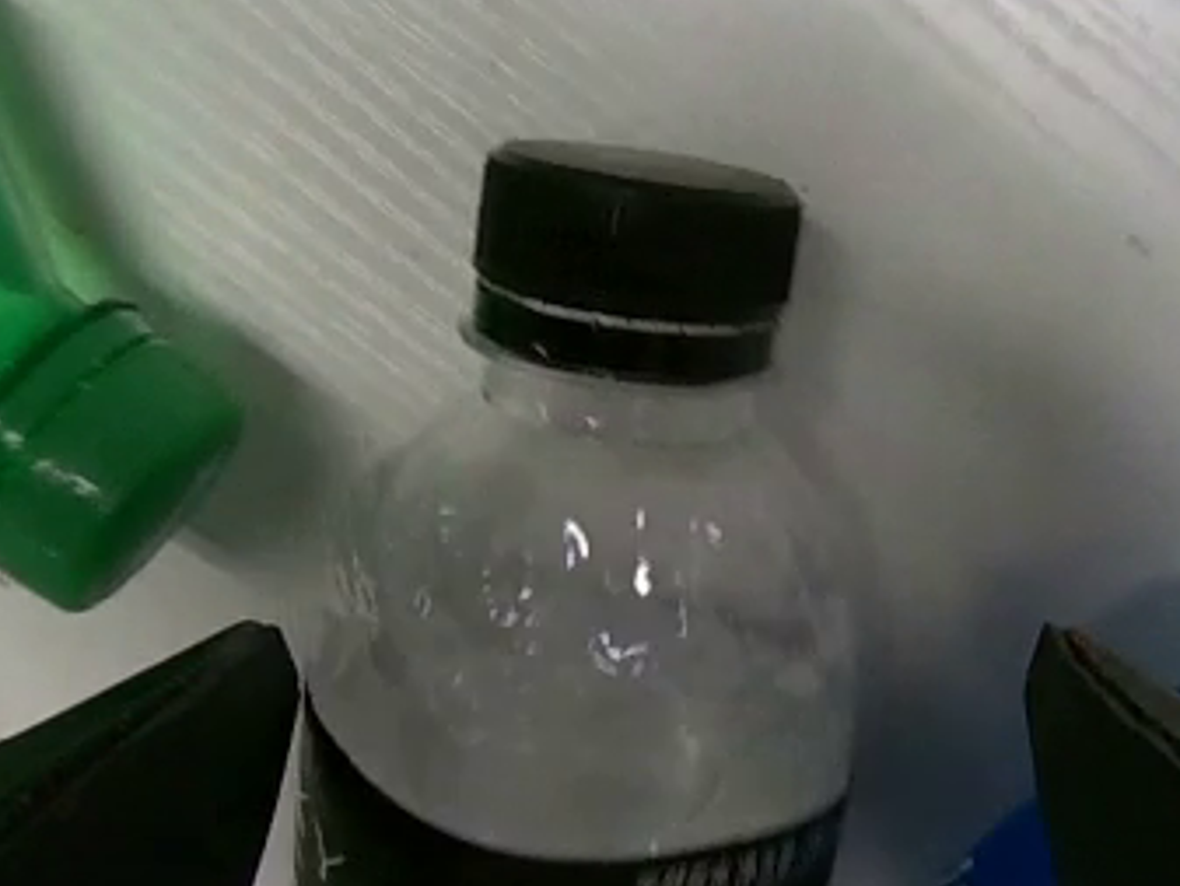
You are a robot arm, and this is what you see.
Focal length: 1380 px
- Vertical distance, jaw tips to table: 3.4 centimetres.
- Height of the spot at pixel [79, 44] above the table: 0.0 centimetres.
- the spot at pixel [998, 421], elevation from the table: 0.0 centimetres.
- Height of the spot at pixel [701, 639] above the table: 4.7 centimetres.
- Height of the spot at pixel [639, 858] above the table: 5.7 centimetres.
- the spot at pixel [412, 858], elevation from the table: 6.1 centimetres.
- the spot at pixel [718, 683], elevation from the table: 4.7 centimetres.
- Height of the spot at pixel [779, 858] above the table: 4.7 centimetres.
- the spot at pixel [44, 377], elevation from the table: 3.8 centimetres.
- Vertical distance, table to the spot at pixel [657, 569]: 4.5 centimetres.
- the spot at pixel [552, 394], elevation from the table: 4.0 centimetres.
